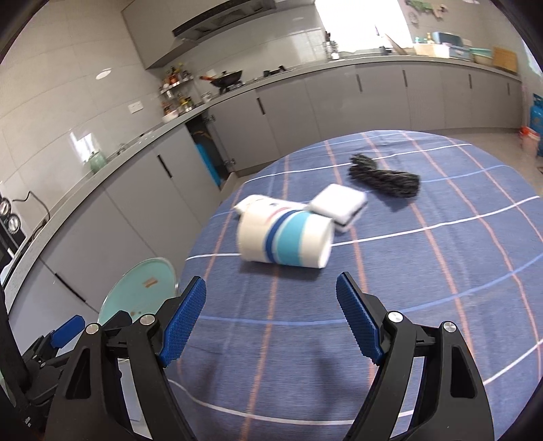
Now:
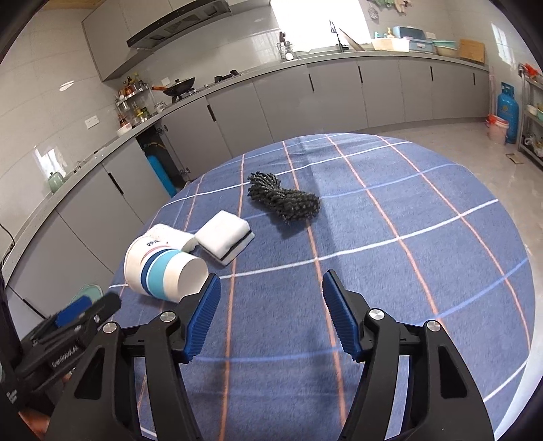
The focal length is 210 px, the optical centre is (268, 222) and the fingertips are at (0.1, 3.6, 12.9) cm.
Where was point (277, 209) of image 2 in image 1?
[387, 185]
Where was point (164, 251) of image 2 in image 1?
[295, 212]
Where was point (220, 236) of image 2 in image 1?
[341, 205]
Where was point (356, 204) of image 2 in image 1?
[442, 189]
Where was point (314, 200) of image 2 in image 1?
[418, 181]
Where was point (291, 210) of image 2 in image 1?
[403, 186]
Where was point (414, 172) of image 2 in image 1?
[479, 169]
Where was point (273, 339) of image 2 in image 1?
[408, 292]
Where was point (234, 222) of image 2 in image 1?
[352, 193]
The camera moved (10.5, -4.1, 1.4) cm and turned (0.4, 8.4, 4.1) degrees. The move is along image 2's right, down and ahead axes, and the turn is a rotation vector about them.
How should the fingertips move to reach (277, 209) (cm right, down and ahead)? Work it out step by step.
Same point in image 1: (387, 185)
Lens distortion: too large to triangulate
Depth ≈ 24.9 cm
Right of the camera = (x - centre x) · depth / focal length = (277 - 268) · 24.9 / 210 = 1.1 cm
Down from the camera = (y - centre y) · depth / focal length = (209 - 222) · 24.9 / 210 = -1.5 cm
From the fingertips = (right, down, depth) - fingertips = (1.1, -1.5, 24.9) - (0.1, 3.6, 12.9) = (1.0, -5.1, 12.0) cm
If I closed now, would that point be between the fingertips? no
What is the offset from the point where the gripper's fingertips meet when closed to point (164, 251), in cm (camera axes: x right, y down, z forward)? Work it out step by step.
Same point in image 1: (295, 212)
Lens distortion: too large to triangulate
Depth ≈ 20.0 cm
Right of the camera ≈ -10.9 cm
Down from the camera ≈ 3.0 cm
From the fingertips = (right, down, depth) - fingertips = (-10.9, 3.0, 20.0) - (0.1, 3.6, 12.9) = (-11.0, -0.6, 7.1) cm
If I closed now, would that point be between the fingertips? no
